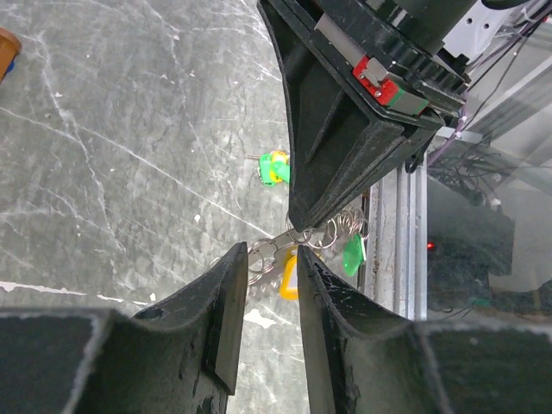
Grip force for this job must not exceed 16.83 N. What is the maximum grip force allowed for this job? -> The maximum grip force allowed is 16.83 N.
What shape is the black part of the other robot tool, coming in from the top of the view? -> It is wedge-shaped, tapering to a narrow tip.
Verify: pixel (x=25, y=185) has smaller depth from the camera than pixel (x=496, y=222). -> yes
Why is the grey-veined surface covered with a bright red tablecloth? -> It isn't; the surface is bare grey.
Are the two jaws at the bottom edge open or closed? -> Open, with a gap between them.
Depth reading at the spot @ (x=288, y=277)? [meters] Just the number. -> 0.195
